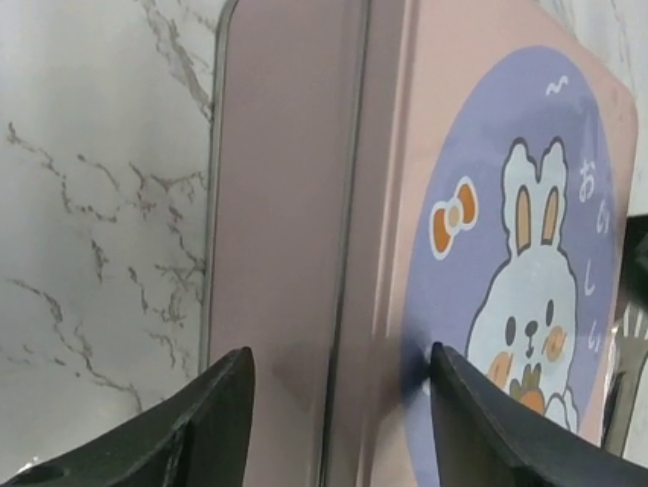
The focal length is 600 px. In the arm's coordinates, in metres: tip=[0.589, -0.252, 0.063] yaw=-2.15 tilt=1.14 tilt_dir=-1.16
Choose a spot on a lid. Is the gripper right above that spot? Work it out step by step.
Lid: at (496, 137)
Spot straight below the gripper: (338, 358)
Gap right in the image ≈ 0.041 m
Gap up in the image ≈ 0.059 m
Image right, in the arm's axes = (cos(yaw), sin(yaw)) = (cos(-2.15), sin(-2.15)) = (-0.547, -0.837)
Image up, in the arm's axes = (-sin(yaw), cos(yaw)) = (0.837, -0.547)
Move = gap right × image right + gap up × image up = 0.041 × (-0.547, -0.837) + 0.059 × (0.837, -0.547) = (0.027, -0.067) m
Goal = tip + move = (0.589, -0.252) + (0.027, -0.067) = (0.616, -0.319) m
Length of the move = √(0.027² + (-0.067)²) = 0.072 m
Lined up (within 0.02 m)? 0.072 ≥ 0.02, so no
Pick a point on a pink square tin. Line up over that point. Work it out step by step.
Pink square tin: at (422, 163)
Spot straight below the gripper: (338, 358)
Gap right in the image ≈ 0.005 m
Gap up in the image ≈ 0.047 m
Image right, in the arm's axes = (cos(yaw), sin(yaw)) = (cos(-2.15), sin(-2.15)) = (-0.547, -0.837)
Image up, in the arm's axes = (-sin(yaw), cos(yaw)) = (0.837, -0.547)
Move = gap right × image right + gap up × image up = 0.005 × (-0.547, -0.837) + 0.047 × (0.837, -0.547) = (0.037, -0.030) m
Goal = tip + move = (0.589, -0.252) + (0.037, -0.030) = (0.626, -0.282) m
Length of the move = √(0.037² + (-0.030)²) = 0.048 m
Lined up before the move (within 0.02 m)? 0.048 ≥ 0.02, so no
